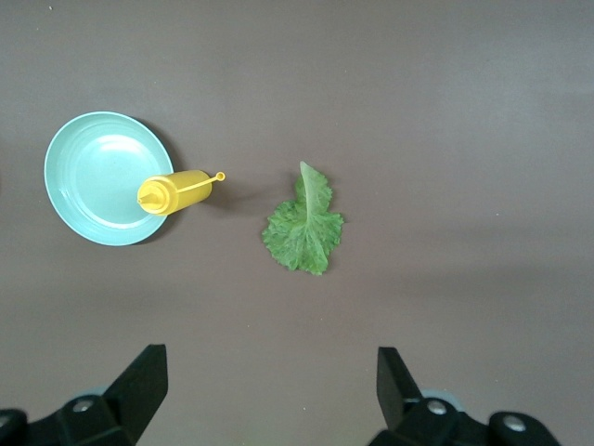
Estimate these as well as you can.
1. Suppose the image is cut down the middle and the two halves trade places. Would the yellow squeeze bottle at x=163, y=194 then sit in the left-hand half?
No
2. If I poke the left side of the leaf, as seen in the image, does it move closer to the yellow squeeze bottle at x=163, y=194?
No
